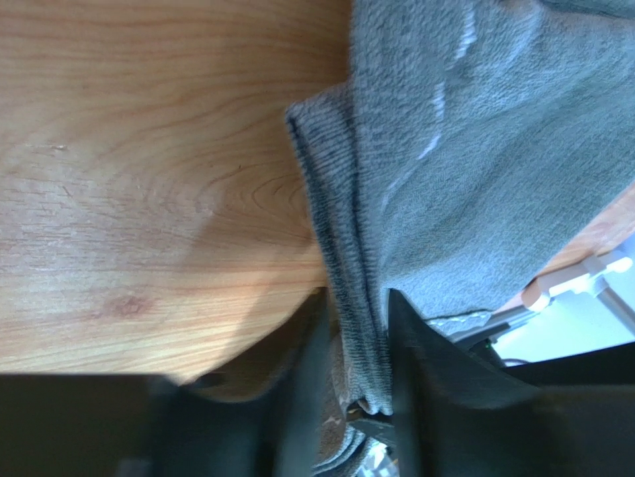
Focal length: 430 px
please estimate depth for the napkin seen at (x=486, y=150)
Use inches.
I'd estimate 5.9 inches.
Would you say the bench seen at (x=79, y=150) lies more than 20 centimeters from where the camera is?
no
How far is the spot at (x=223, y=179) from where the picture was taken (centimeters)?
Close to 11.6 centimeters.
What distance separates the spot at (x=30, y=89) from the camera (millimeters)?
I'd estimate 77 millimeters.
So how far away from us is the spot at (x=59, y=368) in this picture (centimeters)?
Its depth is about 14.7 centimeters.
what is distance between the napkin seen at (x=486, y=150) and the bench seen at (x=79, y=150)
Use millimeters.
They're about 125 millimeters apart.
